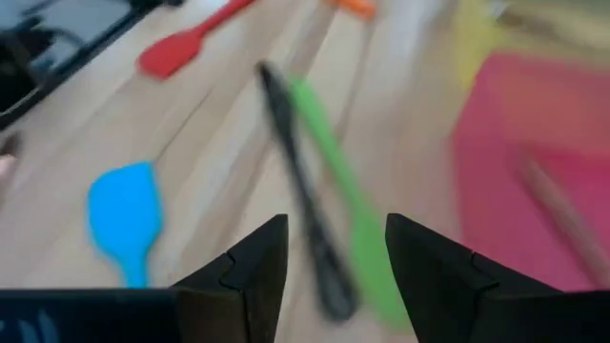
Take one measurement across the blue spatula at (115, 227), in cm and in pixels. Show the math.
Actual span ≈ 3.9 cm
Edges: (90, 231), (161, 222)
Span in the image = √((161 - 90)² + (231 - 222)²) = 72 px
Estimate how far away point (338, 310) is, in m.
0.164
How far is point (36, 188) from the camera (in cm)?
19.2
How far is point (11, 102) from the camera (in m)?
0.214
